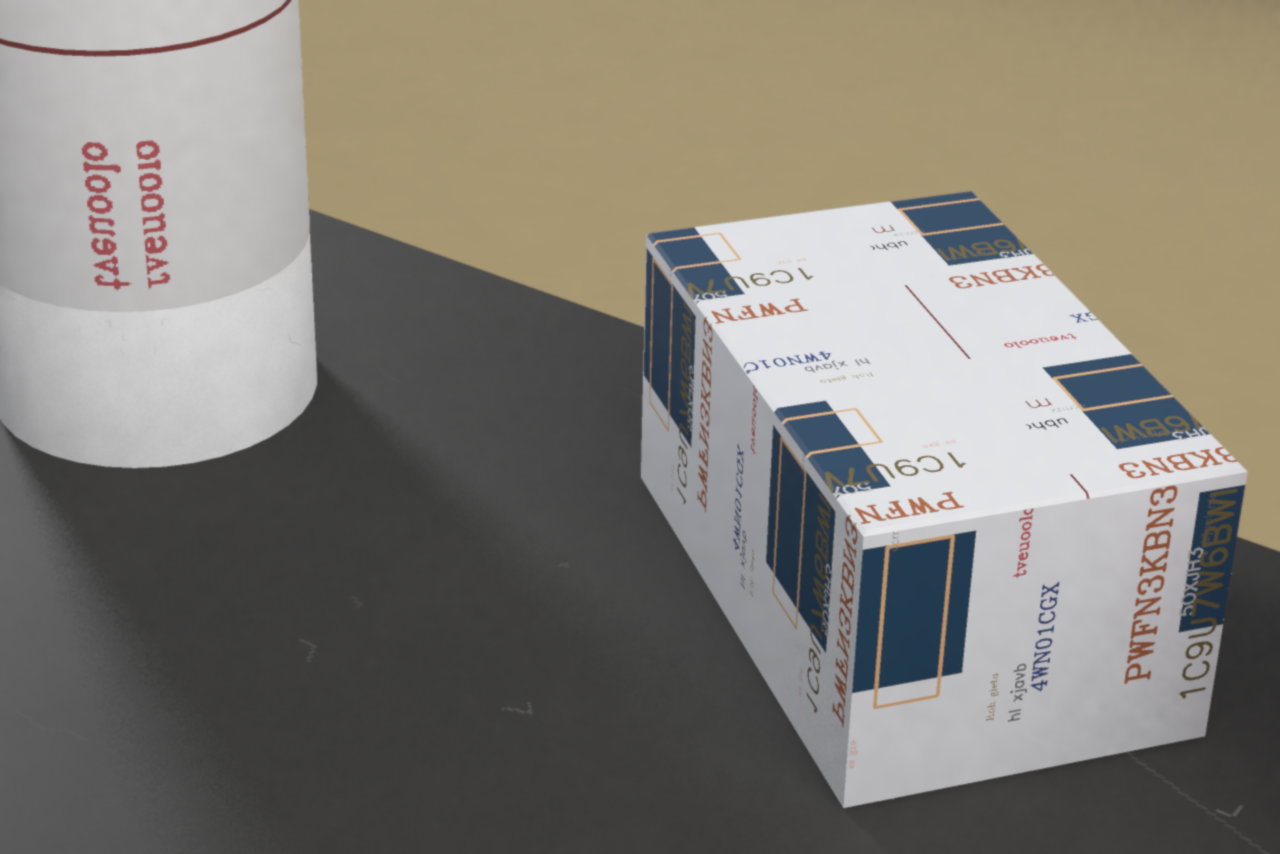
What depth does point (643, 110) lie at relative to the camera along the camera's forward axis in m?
2.95

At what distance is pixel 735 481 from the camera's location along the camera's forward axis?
0.53 m

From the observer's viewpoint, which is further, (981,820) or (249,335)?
(249,335)

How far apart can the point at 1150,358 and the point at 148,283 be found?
2001 mm

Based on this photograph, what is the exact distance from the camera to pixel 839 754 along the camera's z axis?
1.619 feet

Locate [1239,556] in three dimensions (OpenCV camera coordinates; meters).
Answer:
(0.130, 0.028, 0.573)

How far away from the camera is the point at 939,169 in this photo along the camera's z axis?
2833mm

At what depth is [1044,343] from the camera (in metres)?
0.52

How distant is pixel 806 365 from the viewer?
51.5 centimetres

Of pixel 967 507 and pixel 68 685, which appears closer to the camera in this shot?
pixel 967 507

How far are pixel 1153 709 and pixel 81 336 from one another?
24.4cm

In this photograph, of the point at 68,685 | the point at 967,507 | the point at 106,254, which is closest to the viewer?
the point at 967,507

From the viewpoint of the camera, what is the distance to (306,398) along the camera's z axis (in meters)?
0.62

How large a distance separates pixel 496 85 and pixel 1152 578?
255.9cm

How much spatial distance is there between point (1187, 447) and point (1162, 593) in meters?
0.03

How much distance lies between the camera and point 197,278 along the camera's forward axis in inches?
22.68

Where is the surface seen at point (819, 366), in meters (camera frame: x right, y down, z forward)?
(0.035, -0.012, 0.515)

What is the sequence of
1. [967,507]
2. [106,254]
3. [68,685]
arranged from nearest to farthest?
[967,507], [68,685], [106,254]

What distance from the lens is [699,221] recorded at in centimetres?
271.5

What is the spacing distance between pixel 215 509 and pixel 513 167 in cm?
225.6

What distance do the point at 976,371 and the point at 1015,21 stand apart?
9.034 feet

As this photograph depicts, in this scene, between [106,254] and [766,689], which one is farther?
[106,254]

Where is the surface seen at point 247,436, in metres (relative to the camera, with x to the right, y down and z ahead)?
(-0.090, 0.002, 0.603)
